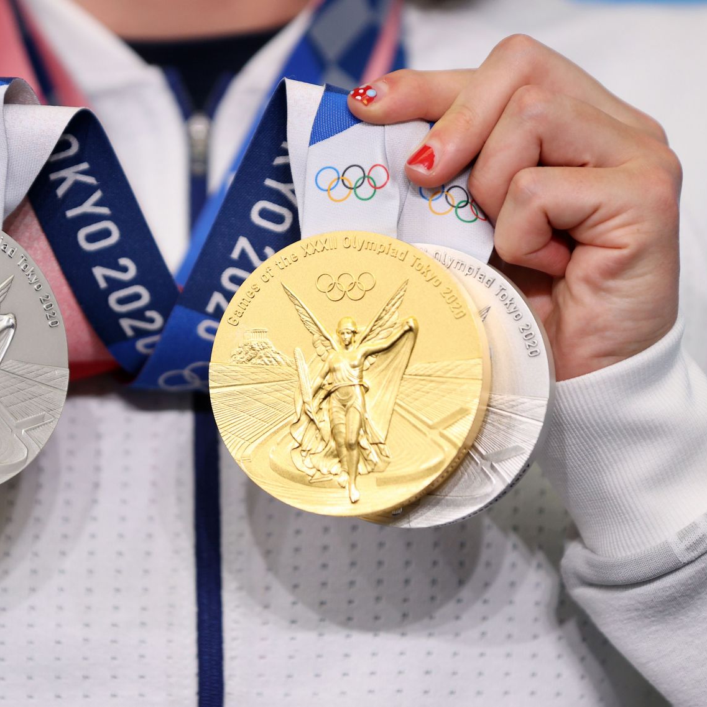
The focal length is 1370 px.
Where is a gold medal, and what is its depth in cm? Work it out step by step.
Location: (350, 374)
Endpoints: (307, 510), (390, 238)
Size in the image = sqrt((390 - 307)^2 + (510 - 238)^2) = 284 px
Physical size ≈ 8.6 cm
Depth = focal length * physical size / size in the image = 1370 * 8.6 / 284 = 41.5 cm
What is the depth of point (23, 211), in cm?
47.1
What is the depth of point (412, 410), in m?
0.406
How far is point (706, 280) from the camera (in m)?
0.531
